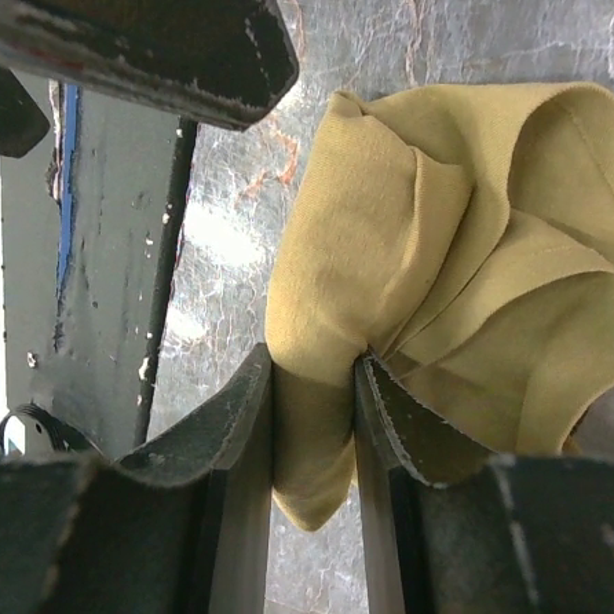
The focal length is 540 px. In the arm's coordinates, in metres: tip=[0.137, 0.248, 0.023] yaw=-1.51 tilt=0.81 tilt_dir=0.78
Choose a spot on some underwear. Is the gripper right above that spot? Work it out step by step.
Underwear: at (481, 298)
Spot straight below the gripper: (349, 341)
Gap right in the image ~ 0.043 m
Gap up in the image ~ 0.025 m
Image right, in the arm's axes = (cos(yaw), sin(yaw)) = (cos(-1.51), sin(-1.51)) = (0.061, -0.998)
Image up, in the arm's axes = (-sin(yaw), cos(yaw)) = (0.998, 0.061)
Move = gap right * image right + gap up * image up = 0.043 * (0.061, -0.998) + 0.025 * (0.998, 0.061) = (0.028, -0.041) m
New position = tip + move = (0.137, 0.248) + (0.028, -0.041) = (0.165, 0.207) m
Length of the move = sqrt(0.028**2 + (-0.041)**2) = 0.050 m
Lined up (within 0.02 m)? 0.050 >= 0.02, so no
